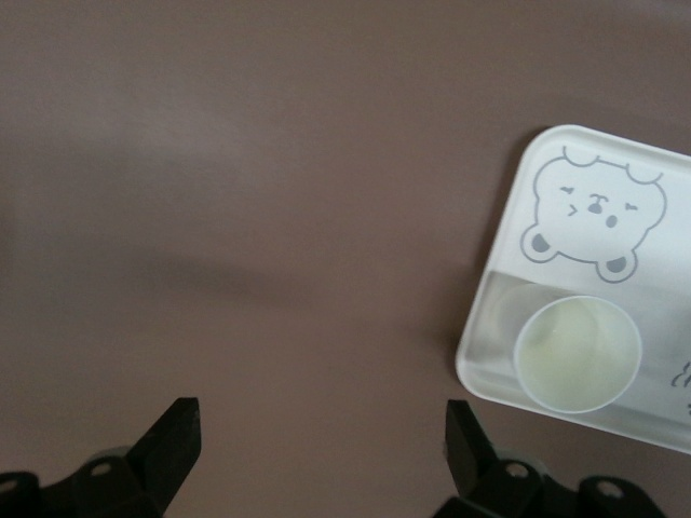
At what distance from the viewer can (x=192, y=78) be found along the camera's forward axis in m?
0.320

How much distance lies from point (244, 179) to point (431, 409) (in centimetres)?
24.6

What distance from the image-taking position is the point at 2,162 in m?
0.338

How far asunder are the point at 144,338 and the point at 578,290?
0.362 meters

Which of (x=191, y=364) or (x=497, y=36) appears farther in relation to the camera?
(x=191, y=364)

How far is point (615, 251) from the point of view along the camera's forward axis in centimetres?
32.5

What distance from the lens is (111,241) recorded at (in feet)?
1.130

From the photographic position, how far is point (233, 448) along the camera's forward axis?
1.218 ft

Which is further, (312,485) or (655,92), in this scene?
(312,485)

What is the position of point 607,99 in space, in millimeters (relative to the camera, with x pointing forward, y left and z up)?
(310, -193, 123)

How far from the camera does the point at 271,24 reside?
1.021ft

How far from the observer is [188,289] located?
1.143 ft

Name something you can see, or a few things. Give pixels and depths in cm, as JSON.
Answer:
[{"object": "tray", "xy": [675, 259], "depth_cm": 32.5}, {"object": "standing cup", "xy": [578, 355], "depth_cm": 33.1}]

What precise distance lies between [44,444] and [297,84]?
389 mm

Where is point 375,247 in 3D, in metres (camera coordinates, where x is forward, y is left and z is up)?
(0.336, -0.021, 0.013)

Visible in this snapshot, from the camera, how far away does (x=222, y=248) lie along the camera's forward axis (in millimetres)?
341

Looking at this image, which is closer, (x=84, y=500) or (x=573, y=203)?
(x=84, y=500)

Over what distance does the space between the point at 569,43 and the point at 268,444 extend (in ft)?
1.320
